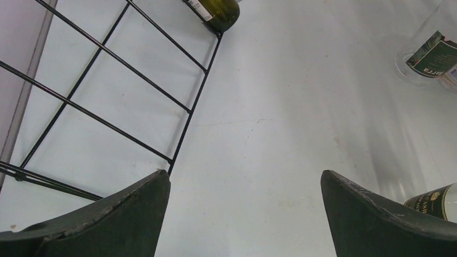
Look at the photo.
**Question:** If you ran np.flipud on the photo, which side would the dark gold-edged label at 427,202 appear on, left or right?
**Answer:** Right.

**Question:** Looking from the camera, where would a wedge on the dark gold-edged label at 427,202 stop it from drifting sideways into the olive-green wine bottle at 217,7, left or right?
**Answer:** Left.

